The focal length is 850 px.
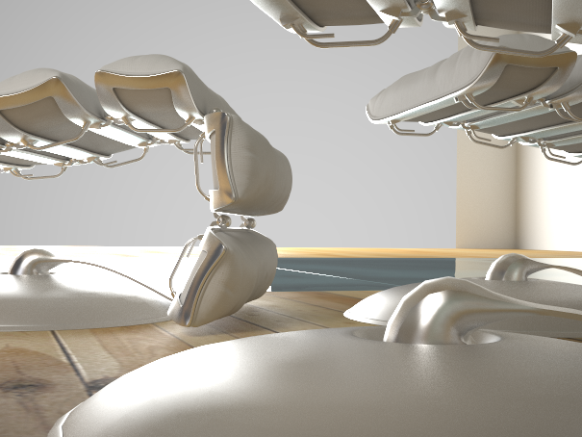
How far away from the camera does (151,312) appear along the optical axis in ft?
4.34

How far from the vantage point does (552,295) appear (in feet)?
4.26

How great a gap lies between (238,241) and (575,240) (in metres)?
6.56

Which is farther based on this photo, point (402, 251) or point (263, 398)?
point (402, 251)

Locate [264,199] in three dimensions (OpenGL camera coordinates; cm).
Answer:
(-4, 3, -131)

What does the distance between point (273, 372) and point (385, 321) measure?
0.79m

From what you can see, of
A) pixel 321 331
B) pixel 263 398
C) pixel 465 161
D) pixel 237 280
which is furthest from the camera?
pixel 465 161

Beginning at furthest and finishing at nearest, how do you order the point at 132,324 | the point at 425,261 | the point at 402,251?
the point at 402,251 → the point at 425,261 → the point at 132,324

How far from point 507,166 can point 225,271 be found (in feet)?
24.0

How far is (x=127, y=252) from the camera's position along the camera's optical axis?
513 centimetres

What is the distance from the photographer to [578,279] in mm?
2720

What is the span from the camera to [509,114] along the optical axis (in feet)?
4.72

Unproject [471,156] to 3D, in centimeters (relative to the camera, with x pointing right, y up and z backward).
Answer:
(169, 58, -799)

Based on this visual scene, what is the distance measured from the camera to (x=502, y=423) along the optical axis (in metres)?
0.45

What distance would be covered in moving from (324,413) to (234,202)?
68cm

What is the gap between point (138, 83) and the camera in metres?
1.14

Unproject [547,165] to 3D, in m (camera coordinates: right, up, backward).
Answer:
(2.32, 0.48, -7.71)

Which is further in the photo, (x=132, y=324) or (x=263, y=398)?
(x=132, y=324)

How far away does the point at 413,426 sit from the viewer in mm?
445

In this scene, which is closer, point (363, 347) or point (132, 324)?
point (363, 347)

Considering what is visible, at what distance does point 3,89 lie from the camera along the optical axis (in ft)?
3.82

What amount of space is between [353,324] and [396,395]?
0.83 metres

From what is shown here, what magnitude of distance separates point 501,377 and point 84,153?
1124mm
